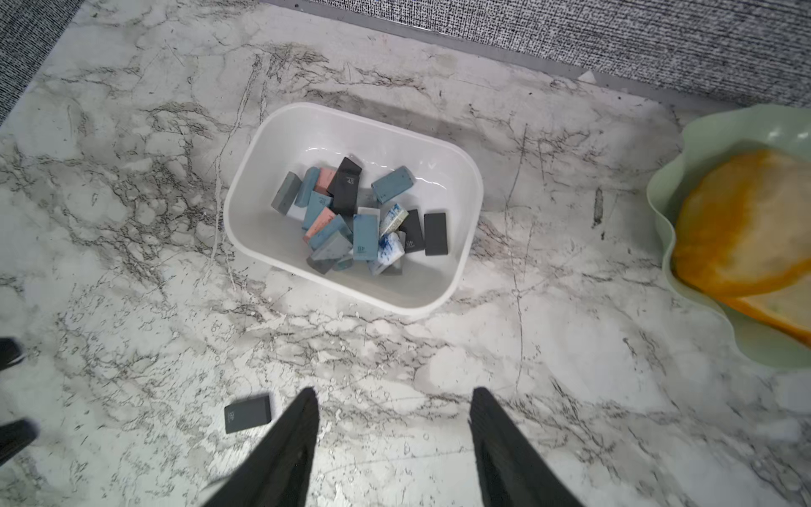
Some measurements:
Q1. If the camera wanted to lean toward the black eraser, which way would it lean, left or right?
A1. left

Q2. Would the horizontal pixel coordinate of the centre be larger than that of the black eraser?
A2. yes

